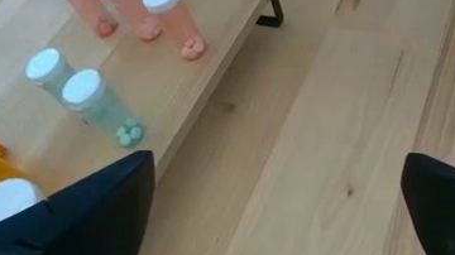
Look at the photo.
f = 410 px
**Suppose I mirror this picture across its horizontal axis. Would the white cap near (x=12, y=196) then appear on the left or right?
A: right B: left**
B

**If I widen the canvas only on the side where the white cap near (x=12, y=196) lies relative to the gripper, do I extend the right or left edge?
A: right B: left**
B

